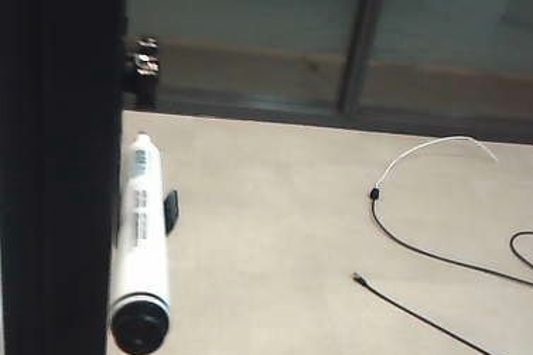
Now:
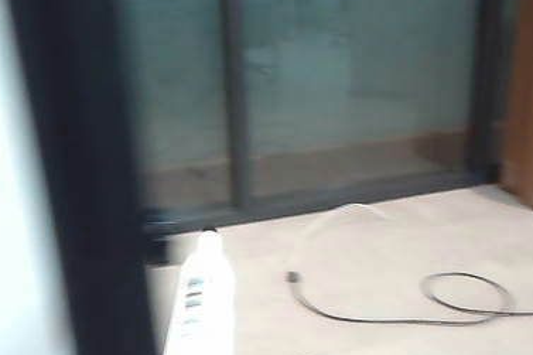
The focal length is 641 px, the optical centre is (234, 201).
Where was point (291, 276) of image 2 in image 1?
[374, 193]
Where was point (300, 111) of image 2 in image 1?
[437, 23]
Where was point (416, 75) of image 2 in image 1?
out of view
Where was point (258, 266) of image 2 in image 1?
[343, 174]
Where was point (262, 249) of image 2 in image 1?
[353, 158]
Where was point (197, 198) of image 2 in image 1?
[302, 91]
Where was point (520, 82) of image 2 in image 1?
out of view
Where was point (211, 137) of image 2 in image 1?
[333, 30]
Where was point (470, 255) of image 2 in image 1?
out of view
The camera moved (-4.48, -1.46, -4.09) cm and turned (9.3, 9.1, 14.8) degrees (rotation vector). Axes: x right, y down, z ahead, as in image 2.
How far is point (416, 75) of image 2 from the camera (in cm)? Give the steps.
Match in image 1: out of view, so can't triangulate
Depth by eye ≈ 269.3 cm
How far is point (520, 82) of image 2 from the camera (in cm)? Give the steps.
Match in image 1: out of view, so can't triangulate
Depth by eye ≈ 270.2 cm
